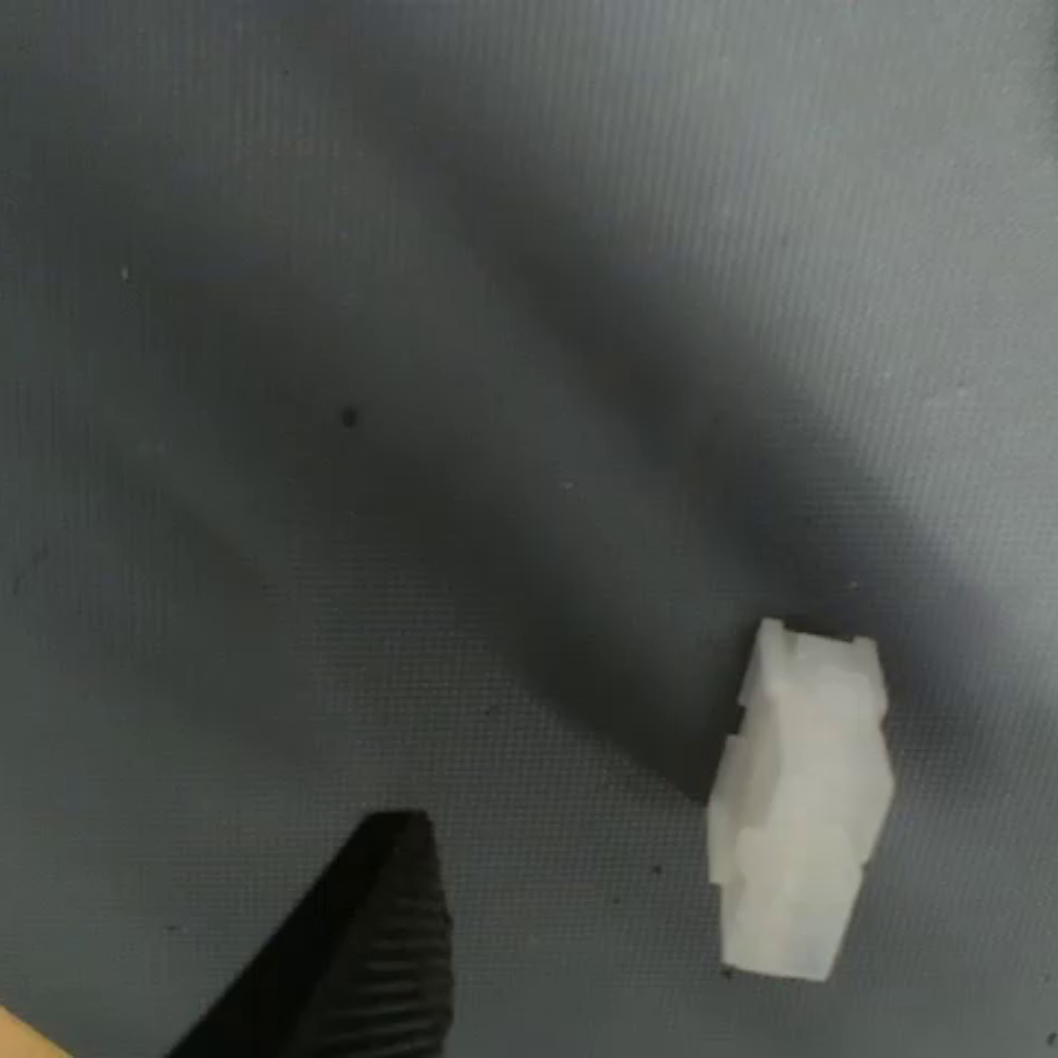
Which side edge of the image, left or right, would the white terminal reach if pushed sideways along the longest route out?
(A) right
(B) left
B
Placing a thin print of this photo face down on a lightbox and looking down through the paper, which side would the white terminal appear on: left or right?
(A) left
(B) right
A
